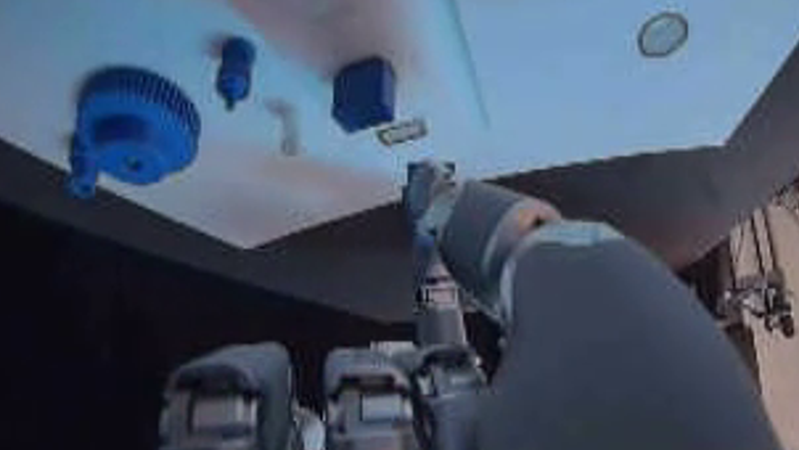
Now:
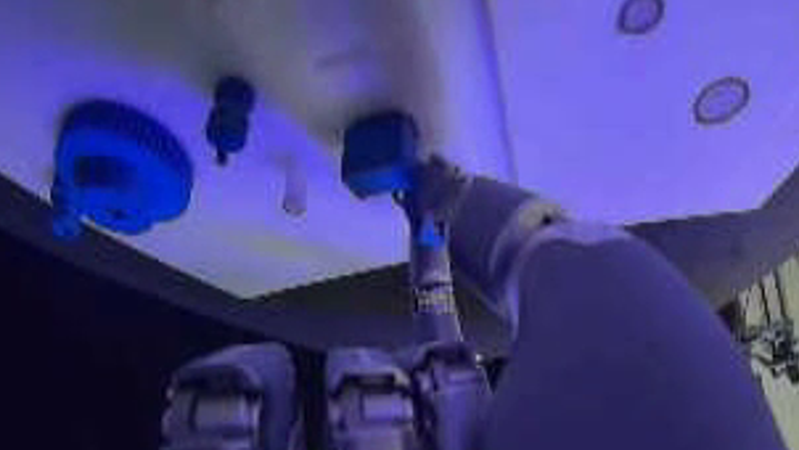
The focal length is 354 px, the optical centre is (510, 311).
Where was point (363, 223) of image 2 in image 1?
[356, 159]
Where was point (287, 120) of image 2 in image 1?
[284, 71]
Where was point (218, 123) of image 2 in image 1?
[225, 77]
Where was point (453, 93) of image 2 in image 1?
[424, 40]
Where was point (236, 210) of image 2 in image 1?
[239, 157]
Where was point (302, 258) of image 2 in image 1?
[299, 200]
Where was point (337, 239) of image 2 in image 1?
[330, 179]
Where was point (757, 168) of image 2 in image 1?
[716, 102]
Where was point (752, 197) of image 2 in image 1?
[720, 132]
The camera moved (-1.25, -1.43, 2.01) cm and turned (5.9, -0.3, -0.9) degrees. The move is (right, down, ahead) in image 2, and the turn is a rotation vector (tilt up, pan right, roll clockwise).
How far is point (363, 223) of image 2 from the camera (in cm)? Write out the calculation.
Same point in image 1: (356, 159)
Lens distortion: too large to triangulate
Estimated depth ≈ 17.1 cm
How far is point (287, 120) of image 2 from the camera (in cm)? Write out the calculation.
Same point in image 1: (284, 71)
Lens distortion: too large to triangulate
Estimated depth ≈ 9.9 cm
